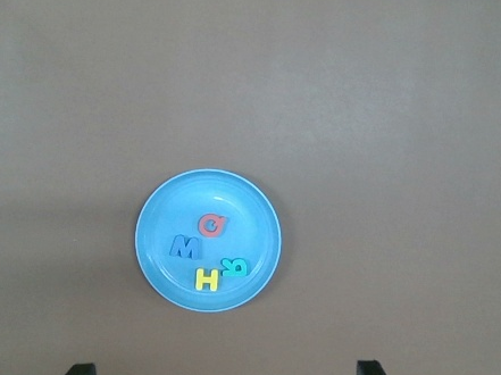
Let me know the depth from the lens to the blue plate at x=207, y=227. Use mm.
About 609 mm
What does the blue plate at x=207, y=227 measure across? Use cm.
About 19.7 cm
